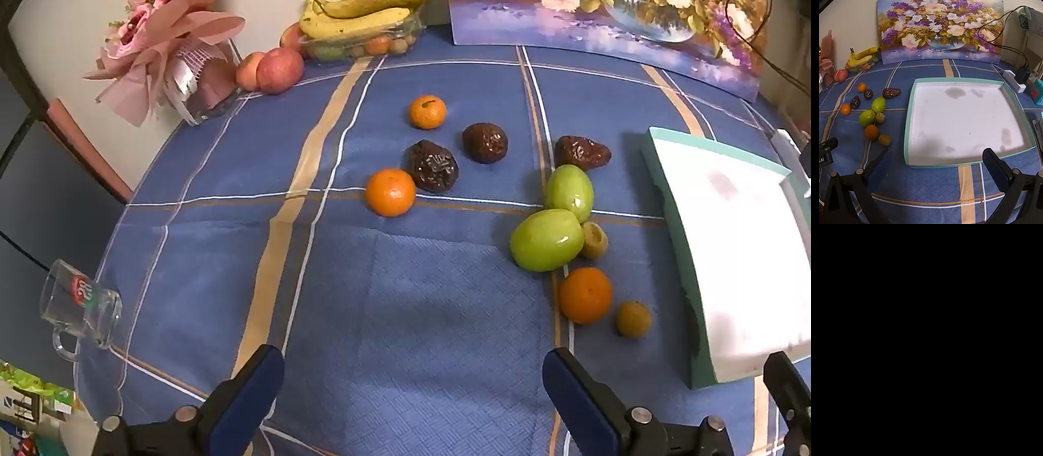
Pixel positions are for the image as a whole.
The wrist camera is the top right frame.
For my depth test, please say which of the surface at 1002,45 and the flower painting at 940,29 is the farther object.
surface at 1002,45
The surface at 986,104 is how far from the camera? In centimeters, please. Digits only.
25.8
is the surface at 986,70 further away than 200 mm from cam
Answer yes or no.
yes
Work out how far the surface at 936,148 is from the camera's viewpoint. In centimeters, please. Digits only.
19.5
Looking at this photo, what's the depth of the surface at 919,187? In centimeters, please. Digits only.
14.8
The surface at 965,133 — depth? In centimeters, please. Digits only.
20.9
